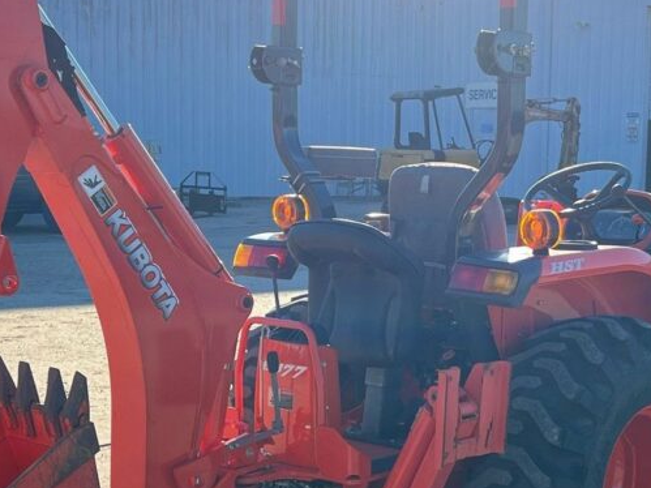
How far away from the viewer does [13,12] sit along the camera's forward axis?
3244mm

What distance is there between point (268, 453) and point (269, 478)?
96 mm

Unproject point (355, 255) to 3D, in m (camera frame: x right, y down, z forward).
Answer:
(0.10, 0.04, 3.89)

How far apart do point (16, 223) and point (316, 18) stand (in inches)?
469

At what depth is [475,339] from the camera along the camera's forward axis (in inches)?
159

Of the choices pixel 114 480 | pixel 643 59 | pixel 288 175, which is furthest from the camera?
pixel 643 59

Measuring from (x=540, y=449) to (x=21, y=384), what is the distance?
1632 millimetres

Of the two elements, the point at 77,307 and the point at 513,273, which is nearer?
the point at 513,273

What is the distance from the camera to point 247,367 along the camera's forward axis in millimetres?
4168

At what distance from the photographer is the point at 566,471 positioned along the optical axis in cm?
366

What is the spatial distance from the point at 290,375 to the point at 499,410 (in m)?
0.70

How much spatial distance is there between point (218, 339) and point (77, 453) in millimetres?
513

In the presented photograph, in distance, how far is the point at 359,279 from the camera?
404 centimetres

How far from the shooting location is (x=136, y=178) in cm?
351

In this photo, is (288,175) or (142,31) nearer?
(288,175)

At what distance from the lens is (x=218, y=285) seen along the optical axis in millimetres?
3502

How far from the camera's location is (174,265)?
3.41 meters

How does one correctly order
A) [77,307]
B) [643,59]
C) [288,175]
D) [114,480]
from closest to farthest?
[114,480] < [288,175] < [77,307] < [643,59]

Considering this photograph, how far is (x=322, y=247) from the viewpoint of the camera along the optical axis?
3930 millimetres

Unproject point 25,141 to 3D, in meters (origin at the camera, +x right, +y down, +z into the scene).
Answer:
(-0.82, -0.28, 3.25)

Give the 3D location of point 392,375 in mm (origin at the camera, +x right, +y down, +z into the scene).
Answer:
(230, 452, 3980)

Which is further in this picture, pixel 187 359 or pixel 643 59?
pixel 643 59

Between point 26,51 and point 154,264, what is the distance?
69 centimetres
